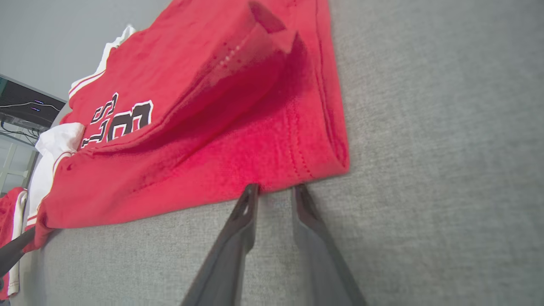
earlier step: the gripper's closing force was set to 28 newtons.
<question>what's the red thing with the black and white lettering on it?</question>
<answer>it looks like a red piece of clothing, maybe a jersey.</answer>
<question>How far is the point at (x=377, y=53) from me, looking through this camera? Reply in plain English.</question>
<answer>The z-distance from the camera to the point at (x=377, y=53) is 9.6 cm.</answer>
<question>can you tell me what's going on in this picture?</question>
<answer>a gripper is reaching toward the edge of a red garment with lettering, which is lying on a grey surface.</answer>
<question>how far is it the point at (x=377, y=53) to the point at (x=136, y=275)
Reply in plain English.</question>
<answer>The vector from the point at (x=377, y=53) to the point at (x=136, y=275) has a length of 19.9 cm.</answer>
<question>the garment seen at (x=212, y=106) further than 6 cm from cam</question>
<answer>Yes</answer>
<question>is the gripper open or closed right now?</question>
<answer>it's open, with a gap between the two fingertips.</answer>
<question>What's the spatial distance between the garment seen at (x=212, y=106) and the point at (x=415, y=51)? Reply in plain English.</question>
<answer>The distance from the garment seen at (x=212, y=106) to the point at (x=415, y=51) is 9.5 cm.</answer>
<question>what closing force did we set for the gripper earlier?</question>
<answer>28 newtons</answer>
